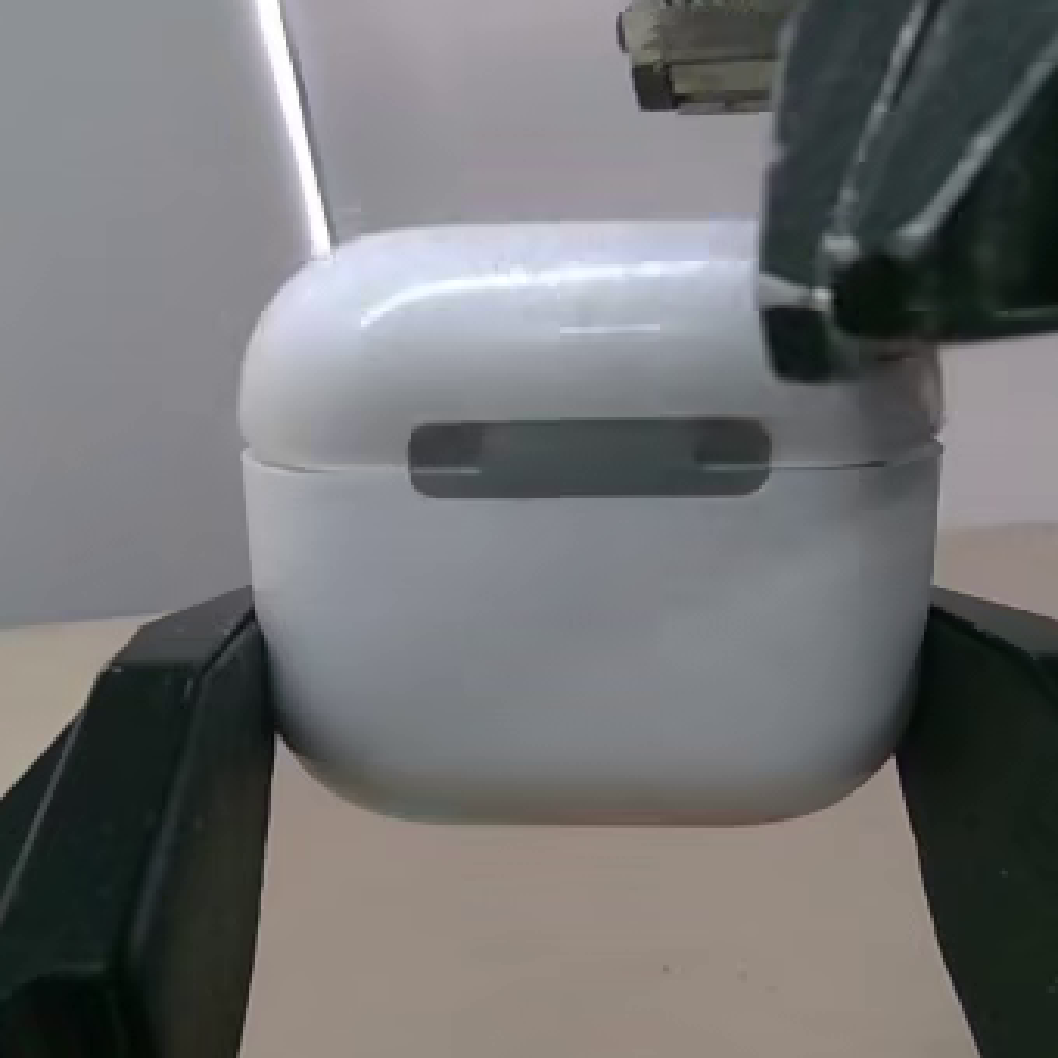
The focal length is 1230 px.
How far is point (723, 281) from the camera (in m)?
0.074
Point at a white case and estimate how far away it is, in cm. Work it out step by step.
Position in the image: (583, 527)
Edges: (247, 522), (935, 522)
Size in the image = 935 - 247 = 688 px
Physical size ≈ 4.6 cm
Distance = focal length * physical size / size in the image = 1230 * 4.6 / 688 = 8.2 cm
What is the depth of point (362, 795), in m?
0.090
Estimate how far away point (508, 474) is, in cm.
7.9
